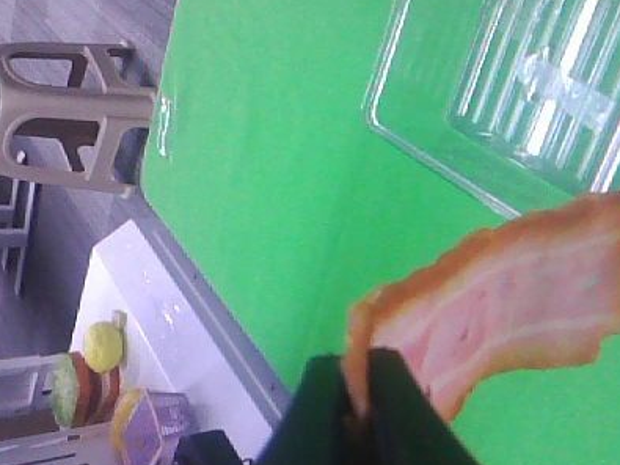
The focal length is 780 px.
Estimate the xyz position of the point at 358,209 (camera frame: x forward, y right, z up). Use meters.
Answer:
(0.460, 0.029, 0.013)

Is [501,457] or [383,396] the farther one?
[501,457]

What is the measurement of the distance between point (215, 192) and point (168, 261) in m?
0.805

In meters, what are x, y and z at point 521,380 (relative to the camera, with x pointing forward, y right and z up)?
(0.362, 0.098, -0.068)

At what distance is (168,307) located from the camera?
1.298 metres

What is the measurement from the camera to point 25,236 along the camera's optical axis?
3694 millimetres

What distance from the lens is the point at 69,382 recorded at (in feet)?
4.660

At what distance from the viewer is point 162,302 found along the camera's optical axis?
1.308m

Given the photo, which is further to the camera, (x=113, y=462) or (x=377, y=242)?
(x=113, y=462)

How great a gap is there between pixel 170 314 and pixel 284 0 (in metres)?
0.837

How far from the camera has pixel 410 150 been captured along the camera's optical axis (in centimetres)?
40.0

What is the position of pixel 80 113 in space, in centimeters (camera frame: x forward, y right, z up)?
(240.5, -69.3, 36.0)

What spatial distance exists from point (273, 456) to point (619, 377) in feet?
0.881

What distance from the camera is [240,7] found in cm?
57.1

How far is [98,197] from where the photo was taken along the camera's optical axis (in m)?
3.002

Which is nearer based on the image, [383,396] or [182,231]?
[383,396]

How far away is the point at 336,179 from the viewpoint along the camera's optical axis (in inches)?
18.77

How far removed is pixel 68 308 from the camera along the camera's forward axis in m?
3.259

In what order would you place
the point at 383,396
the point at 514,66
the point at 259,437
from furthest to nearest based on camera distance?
the point at 259,437 > the point at 514,66 > the point at 383,396

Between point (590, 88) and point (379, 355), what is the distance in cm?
25.1

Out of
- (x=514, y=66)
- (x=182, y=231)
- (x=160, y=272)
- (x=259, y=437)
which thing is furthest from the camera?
(x=160, y=272)

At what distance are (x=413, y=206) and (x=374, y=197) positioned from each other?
0.034m

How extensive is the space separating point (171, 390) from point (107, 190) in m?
1.596
